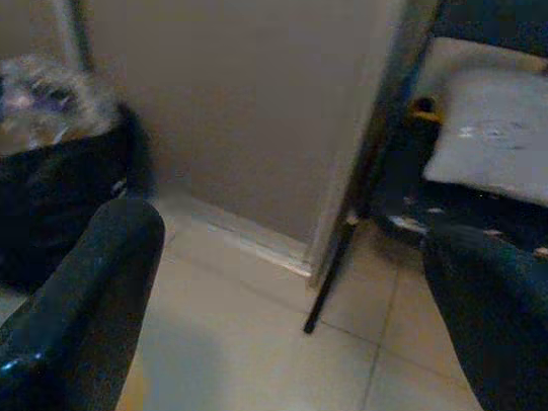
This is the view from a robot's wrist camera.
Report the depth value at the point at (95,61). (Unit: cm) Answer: It's 90.5 centimeters away.
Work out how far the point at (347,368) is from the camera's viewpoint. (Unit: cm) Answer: 84.5 centimeters.
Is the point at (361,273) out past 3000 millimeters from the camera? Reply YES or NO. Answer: NO.
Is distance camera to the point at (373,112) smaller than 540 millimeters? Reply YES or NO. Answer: NO.
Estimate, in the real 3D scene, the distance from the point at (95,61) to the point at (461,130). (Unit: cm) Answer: That's roughly 76.6 centimeters.
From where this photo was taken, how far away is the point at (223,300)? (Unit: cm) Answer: The depth is 92.4 centimeters.
